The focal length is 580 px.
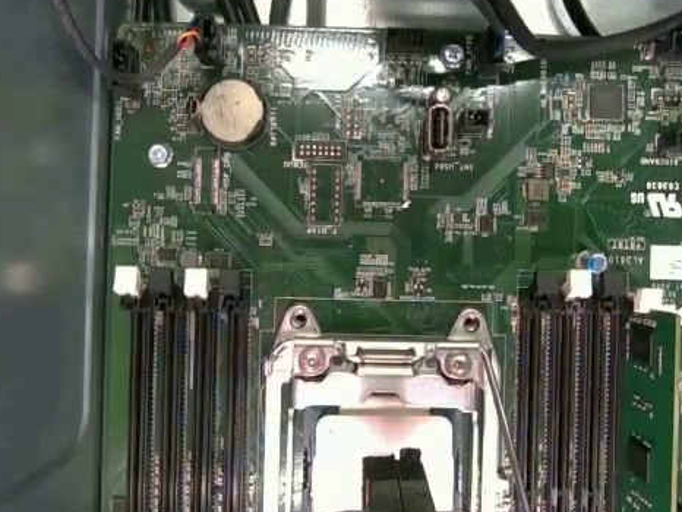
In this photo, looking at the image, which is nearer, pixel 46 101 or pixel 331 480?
pixel 46 101

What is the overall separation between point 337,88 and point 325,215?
0.042 meters

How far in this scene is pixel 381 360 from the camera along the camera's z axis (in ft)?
0.603

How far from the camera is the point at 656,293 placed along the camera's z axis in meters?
0.168

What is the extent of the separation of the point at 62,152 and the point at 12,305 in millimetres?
47

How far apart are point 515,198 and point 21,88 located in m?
0.145

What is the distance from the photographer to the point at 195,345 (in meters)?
0.186

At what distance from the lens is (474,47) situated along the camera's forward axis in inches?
7.43

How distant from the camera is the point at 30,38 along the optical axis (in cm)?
14.6

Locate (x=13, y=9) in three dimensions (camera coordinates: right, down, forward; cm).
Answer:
(-7.8, -5.9, 13.8)

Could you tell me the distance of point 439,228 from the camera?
0.621 ft

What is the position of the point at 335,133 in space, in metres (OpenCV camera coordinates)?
(-0.002, -0.040, 0.189)

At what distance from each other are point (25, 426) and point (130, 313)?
1.80 inches

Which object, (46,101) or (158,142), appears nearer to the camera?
(46,101)

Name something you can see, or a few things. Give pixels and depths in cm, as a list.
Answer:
- cover (379, 391): 18.3 cm

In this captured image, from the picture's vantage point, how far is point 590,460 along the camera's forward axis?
0.185 meters

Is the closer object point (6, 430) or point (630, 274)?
point (6, 430)

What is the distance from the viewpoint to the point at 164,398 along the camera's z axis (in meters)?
0.187
